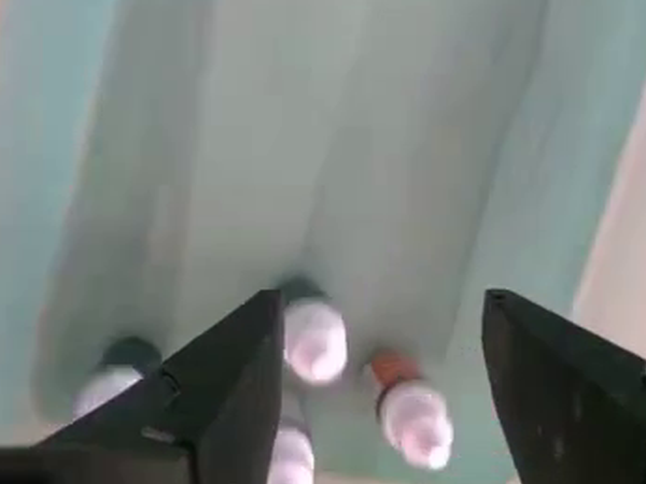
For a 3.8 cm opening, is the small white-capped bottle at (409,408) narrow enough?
Yes

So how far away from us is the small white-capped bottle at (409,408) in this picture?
17.1 cm

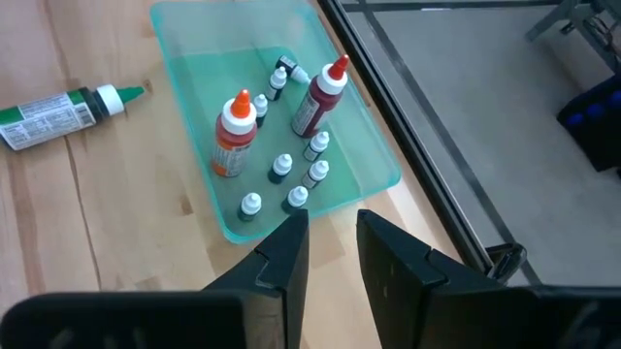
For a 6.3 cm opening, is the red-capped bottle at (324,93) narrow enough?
Yes

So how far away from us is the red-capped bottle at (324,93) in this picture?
31.5 cm

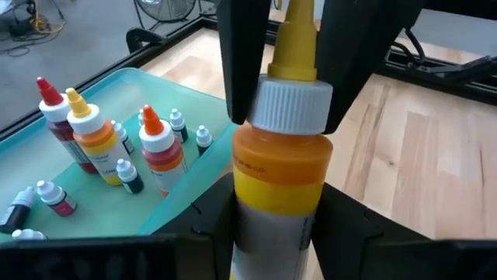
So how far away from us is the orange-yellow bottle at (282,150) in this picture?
7.5 cm

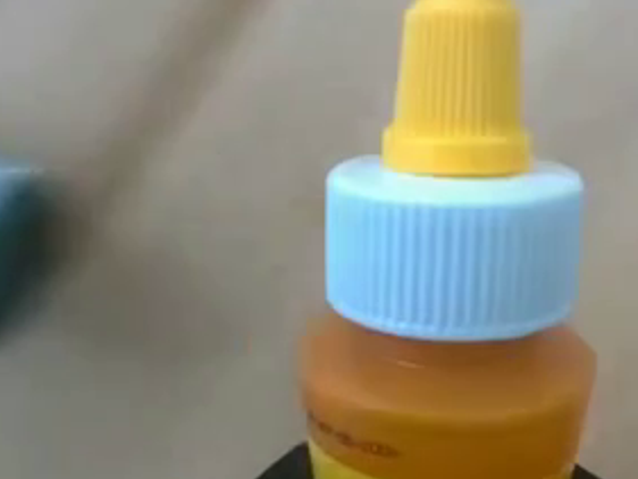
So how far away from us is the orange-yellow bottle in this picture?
7.6 cm

